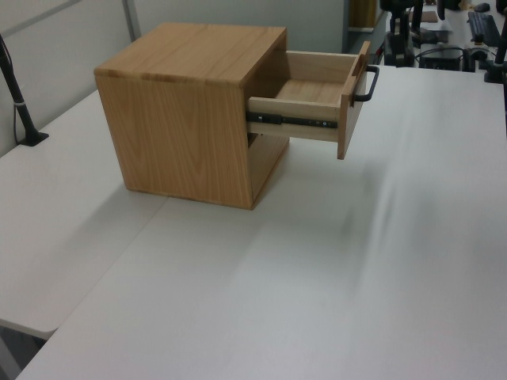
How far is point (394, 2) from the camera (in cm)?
95.0
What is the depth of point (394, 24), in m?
0.97
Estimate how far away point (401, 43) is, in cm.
98.1
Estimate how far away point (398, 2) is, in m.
0.95
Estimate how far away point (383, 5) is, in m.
0.97
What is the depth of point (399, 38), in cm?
96.6
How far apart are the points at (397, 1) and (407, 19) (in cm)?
4.9
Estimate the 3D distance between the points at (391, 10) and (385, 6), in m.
0.02
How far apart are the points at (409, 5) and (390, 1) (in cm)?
3.8
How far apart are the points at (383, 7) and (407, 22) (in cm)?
5.9
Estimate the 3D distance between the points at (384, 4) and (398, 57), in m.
0.12
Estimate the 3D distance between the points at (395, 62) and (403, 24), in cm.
8.8
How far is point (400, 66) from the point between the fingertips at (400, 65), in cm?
1.0
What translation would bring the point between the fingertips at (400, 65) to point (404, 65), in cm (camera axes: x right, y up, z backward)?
0.5, -0.3, 1.3
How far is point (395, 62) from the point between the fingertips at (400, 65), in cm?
1.6
